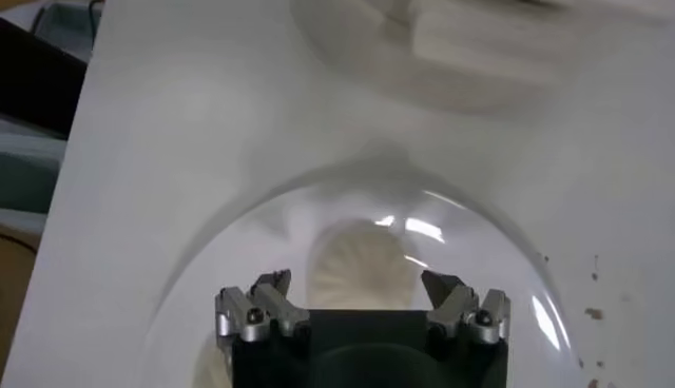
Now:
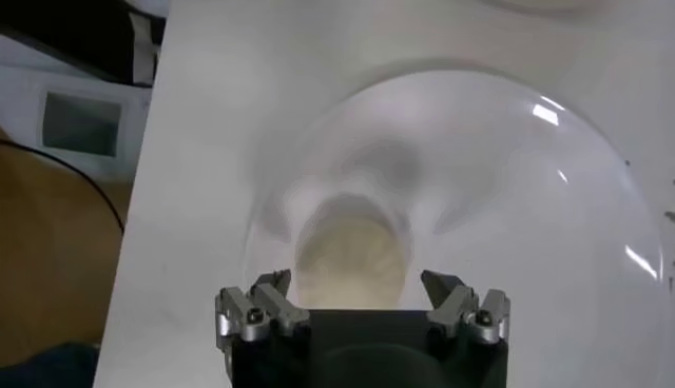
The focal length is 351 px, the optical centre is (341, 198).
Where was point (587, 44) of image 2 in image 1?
[500, 140]
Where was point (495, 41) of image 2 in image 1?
[408, 139]
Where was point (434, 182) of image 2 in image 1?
[346, 289]
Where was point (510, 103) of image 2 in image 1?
[421, 206]
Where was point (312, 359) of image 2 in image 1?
on the gripper
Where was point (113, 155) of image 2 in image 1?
hidden
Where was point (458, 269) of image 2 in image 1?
hidden
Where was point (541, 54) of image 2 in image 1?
[455, 150]
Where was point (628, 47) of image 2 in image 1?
[539, 142]
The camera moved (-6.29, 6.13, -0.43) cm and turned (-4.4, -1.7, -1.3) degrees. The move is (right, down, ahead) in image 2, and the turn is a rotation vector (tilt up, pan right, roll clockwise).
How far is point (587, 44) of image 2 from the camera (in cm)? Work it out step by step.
Same point in image 1: (500, 140)
Lens distortion: small
Corrected for the turn = (500, 140) rotated by (4.4, 1.7, 1.3) degrees = (517, 115)
Parallax in y = 115 − 44 = 71 px
Pixels from centre = 115 − 198 = -83 px
Depth = (focal length × move down − pixels from centre × move ahead) ÷ parallax = (351 × 6.13 − (-83) × (-0.43)) ÷ 71 = (2151.63 − 35.69) ÷ 71 = 2115.94 ÷ 71 = 29.8 cm
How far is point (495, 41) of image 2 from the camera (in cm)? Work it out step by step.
Same point in image 1: (408, 139)
Lens distortion: small
Corrected for the turn = (408, 139) rotated by (4.4, 1.7, 1.3) degrees = (422, 112)
Parallax in x = 422 − 495 = -73 px
Pixels from centre = 422 − 341 = 81 px
Depth = (focal length × move right − pixels from centre × move ahead) ÷ parallax = (351 × (-6.29) − 81 × (-0.43)) ÷ (-73) = (-2207.79 − (-34.83)) ÷ (-73) = -2172.96 ÷ (-73) = 29.8 cm
